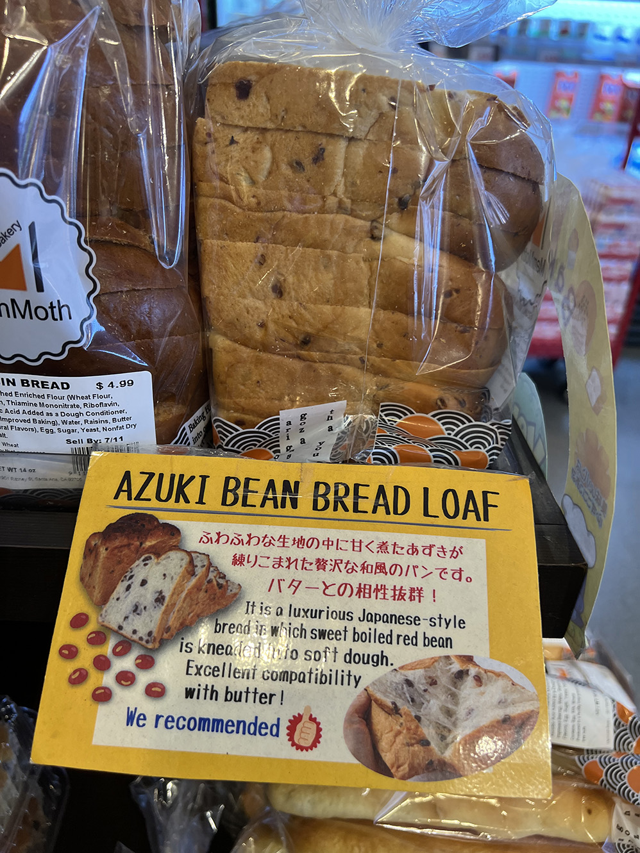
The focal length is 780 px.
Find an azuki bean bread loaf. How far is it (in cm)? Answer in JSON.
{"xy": [356, 238], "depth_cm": 38.3}
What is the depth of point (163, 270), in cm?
37.7
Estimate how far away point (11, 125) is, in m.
0.33
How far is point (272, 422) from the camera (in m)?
0.41
